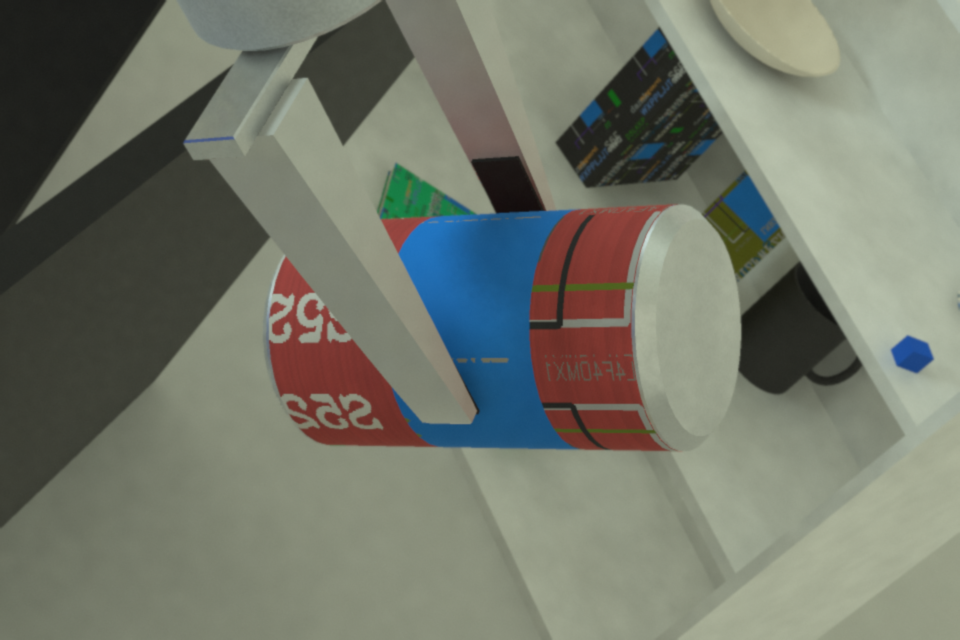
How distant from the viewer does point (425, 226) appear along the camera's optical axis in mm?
535

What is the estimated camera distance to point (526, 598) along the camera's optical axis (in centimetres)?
196.6

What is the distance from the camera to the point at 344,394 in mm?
532

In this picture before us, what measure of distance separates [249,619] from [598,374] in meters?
1.298

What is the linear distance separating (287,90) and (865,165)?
4.969 feet

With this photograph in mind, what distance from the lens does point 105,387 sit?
147.8cm

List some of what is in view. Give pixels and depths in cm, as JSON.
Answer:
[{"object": "can", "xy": [533, 333], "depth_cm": 49.7}]

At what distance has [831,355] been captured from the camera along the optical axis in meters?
2.036

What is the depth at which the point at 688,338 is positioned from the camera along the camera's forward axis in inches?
19.80

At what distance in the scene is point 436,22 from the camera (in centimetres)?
50.9

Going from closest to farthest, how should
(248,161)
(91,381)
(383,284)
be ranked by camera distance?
1. (248,161)
2. (383,284)
3. (91,381)

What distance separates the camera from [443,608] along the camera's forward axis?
189.5 cm

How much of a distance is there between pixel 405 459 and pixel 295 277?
4.818 feet

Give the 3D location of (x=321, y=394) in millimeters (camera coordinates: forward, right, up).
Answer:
(536, -44, -21)

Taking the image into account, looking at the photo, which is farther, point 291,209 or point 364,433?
point 364,433

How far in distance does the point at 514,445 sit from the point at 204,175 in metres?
0.548

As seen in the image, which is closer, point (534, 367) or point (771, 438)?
point (534, 367)

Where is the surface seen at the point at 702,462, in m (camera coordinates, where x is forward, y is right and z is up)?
(1.848, 0.215, -0.138)
